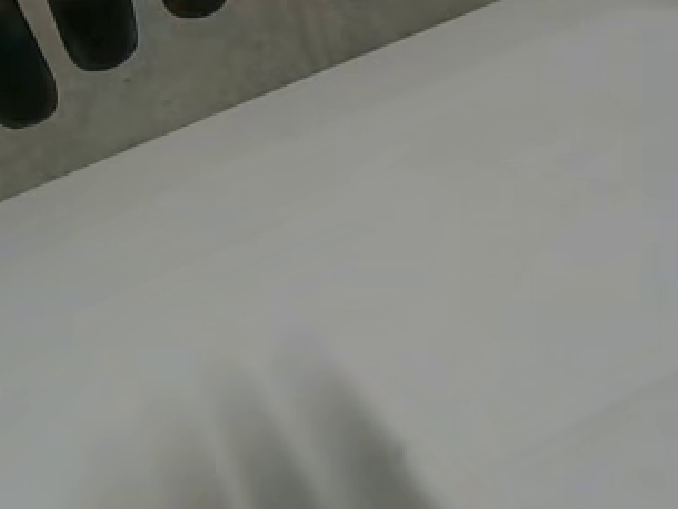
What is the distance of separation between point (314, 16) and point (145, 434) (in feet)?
1.660

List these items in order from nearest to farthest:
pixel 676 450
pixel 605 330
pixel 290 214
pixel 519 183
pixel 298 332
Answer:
pixel 676 450, pixel 605 330, pixel 298 332, pixel 519 183, pixel 290 214

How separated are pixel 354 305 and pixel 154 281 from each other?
0.439 ft

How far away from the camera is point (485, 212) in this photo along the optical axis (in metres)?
0.378

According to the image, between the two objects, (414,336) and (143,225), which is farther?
(143,225)

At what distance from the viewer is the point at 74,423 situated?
0.324 meters

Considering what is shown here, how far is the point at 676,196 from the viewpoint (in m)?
0.334

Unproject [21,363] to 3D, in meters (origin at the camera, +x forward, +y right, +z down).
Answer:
(0.391, -0.142, 0.049)

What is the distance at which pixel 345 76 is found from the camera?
0.700m

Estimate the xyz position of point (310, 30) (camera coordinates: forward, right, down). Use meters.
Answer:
(0.736, -0.024, -0.184)

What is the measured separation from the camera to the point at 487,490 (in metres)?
0.222

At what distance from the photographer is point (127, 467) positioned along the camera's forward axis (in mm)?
286

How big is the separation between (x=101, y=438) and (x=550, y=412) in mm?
159

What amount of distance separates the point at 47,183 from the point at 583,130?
0.442 meters

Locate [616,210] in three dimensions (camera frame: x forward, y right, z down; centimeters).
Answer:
(34.0, 10.8, -1.7)

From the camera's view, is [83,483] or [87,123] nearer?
[83,483]

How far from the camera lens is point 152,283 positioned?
42.7 cm

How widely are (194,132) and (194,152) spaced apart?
0.064 meters

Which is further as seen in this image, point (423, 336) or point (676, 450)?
point (423, 336)

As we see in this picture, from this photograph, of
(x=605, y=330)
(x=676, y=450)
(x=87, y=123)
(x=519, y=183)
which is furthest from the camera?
(x=87, y=123)

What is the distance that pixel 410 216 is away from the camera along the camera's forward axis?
39.9 centimetres

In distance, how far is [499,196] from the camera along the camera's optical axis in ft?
1.273

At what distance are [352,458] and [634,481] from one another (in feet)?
0.268
